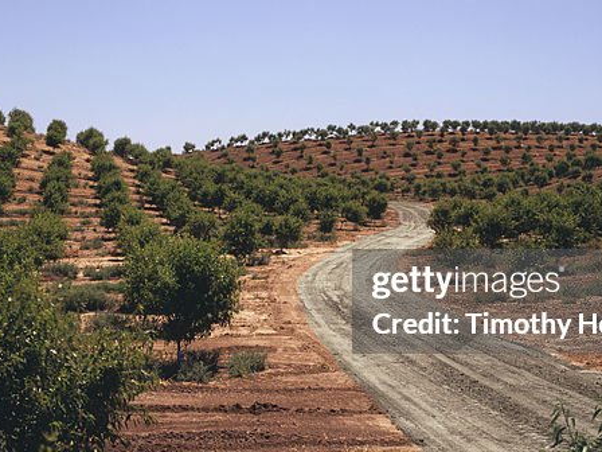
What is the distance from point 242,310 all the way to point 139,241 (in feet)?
29.8

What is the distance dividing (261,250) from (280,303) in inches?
983

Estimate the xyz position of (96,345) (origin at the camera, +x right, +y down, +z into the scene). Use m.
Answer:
(-3.40, 1.97, 11.64)

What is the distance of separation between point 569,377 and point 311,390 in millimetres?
8945

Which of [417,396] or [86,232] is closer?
[417,396]

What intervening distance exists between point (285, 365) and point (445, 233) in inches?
1346

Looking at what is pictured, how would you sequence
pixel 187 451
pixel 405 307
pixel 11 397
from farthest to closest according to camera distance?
pixel 405 307, pixel 187 451, pixel 11 397

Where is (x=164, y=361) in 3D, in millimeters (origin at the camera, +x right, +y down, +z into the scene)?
(-5211, 5137, 26998)

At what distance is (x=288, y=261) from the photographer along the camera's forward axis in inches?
2362

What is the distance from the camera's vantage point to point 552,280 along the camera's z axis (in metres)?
46.7

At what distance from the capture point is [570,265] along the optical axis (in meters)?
50.6

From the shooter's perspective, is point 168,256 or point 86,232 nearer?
point 168,256

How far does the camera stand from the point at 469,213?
73.0 m

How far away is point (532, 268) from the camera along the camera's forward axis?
160ft

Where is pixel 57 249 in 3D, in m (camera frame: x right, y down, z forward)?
(-16.75, 1.62, 47.90)

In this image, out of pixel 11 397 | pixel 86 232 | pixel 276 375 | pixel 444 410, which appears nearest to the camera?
pixel 11 397

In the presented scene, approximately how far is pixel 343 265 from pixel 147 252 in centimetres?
3158

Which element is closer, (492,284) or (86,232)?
(492,284)

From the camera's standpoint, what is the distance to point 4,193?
74532 mm

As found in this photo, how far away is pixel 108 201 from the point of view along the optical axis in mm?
76568

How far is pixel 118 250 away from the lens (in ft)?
202

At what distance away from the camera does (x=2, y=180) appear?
7576cm

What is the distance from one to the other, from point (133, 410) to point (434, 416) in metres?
11.3
